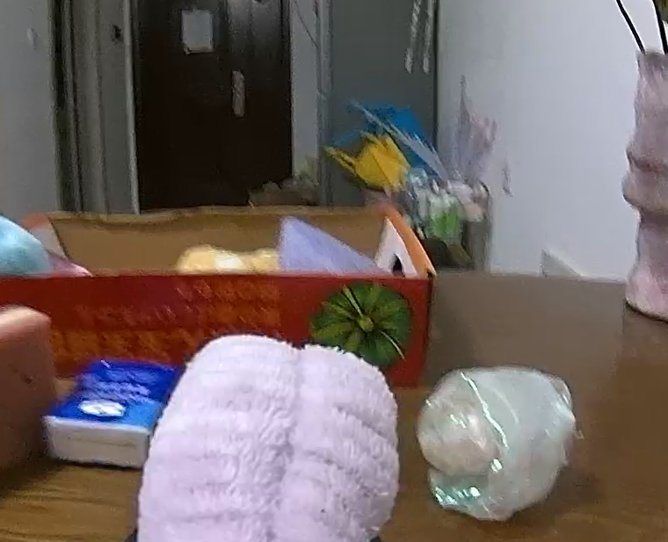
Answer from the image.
Estimate how far pixel (571, 198) lies from pixel (600, 260) in the physical scene. Reply in plain English. Answer: About 0.21 meters apart.
Could you check which is nearer to the camera, pixel (582, 248) or pixel (421, 82)? Reply in plain English. Answer: Pixel (582, 248) sits closer.
Along the viewing direction, how far away is pixel (571, 198)? Reply in plain English. Answer: Somewhere near 1.39 meters.
Find the depth of pixel (600, 260). Reply in plain English. Answer: The camera is 1.24 meters from pixel (600, 260).
Which one is farther, camera-wise: pixel (583, 225) or pixel (384, 458)? Reply in plain English. Answer: Pixel (583, 225) is further away.
Need depth of pixel (302, 9) from the camera. Reply in plain English. Answer: 4.55 meters from the camera.
